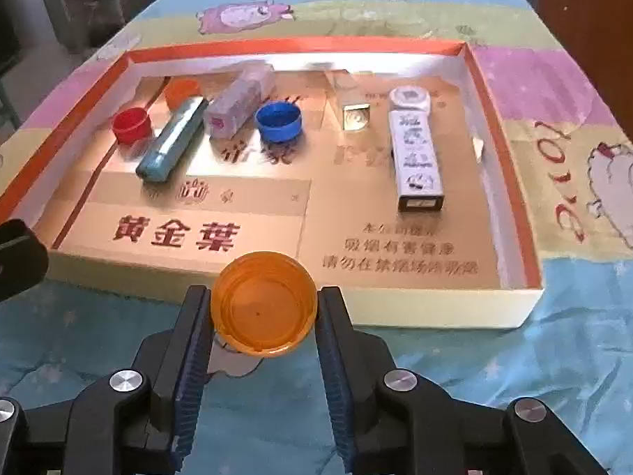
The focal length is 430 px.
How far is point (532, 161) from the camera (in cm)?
24.4
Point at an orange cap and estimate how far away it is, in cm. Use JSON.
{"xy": [265, 303], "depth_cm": 11.9}
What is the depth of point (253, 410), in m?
0.161
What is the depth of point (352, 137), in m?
0.275
